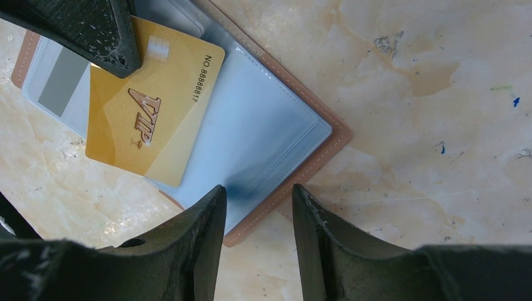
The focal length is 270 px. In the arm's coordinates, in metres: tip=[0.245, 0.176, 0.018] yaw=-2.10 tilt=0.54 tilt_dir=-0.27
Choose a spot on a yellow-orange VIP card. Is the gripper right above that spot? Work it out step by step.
Yellow-orange VIP card: at (148, 106)
Spot straight below the gripper: (259, 189)
Error right in the image ≈ -0.053 m
Error up in the image ≈ 0.045 m
Image right, in the arm's axes = (cos(yaw), sin(yaw)) = (cos(-2.10), sin(-2.10)) = (-0.505, -0.863)
Image up, in the arm's axes = (-sin(yaw), cos(yaw)) = (0.863, -0.505)
Move = error right × image right + error up × image up = -0.053 × (-0.505, -0.863) + 0.045 × (0.863, -0.505) = (0.066, 0.023) m
New position = tip + move = (0.245, 0.176) + (0.066, 0.023) = (0.311, 0.199) m
Length of the move = √(0.066² + 0.023²) = 0.070 m
Lined up (within 0.02 m)? 0.070 ≥ 0.02, so no
